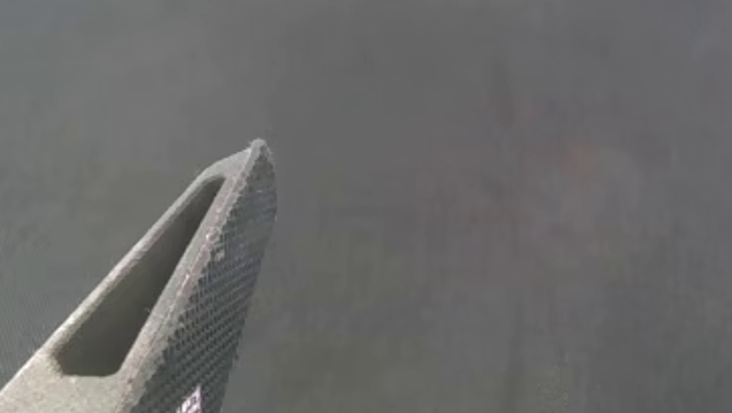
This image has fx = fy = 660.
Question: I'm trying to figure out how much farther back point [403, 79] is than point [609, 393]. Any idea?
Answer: 16 centimeters

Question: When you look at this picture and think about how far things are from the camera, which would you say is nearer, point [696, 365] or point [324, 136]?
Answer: point [696, 365]

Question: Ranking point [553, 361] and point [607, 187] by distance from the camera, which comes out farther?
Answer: point [607, 187]

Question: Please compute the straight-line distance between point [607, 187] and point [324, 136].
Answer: 17 centimeters

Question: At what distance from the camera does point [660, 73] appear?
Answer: 41 centimeters

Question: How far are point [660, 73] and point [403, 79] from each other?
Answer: 17 centimeters

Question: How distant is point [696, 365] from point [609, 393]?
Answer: 4 centimeters

